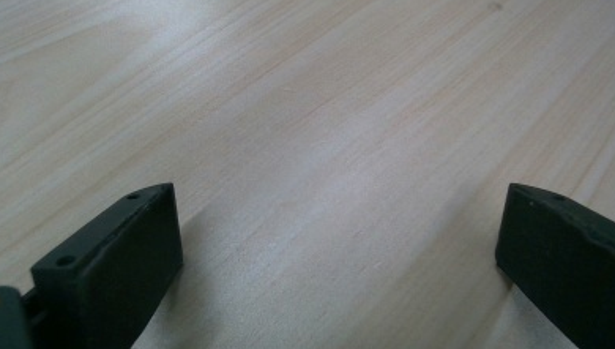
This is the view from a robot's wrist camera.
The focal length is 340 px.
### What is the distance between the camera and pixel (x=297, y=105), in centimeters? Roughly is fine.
13

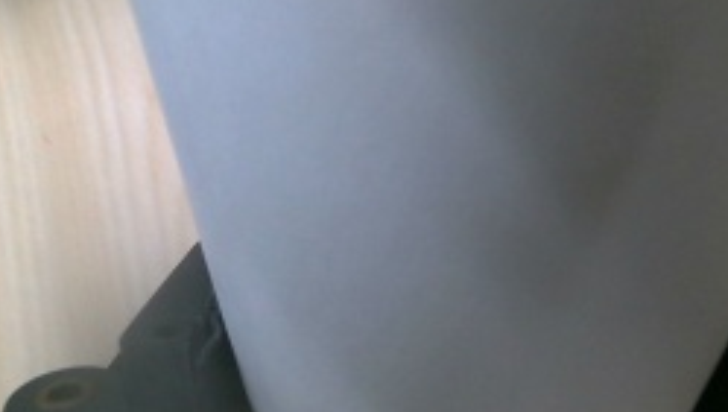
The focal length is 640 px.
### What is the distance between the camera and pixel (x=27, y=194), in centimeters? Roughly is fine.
17

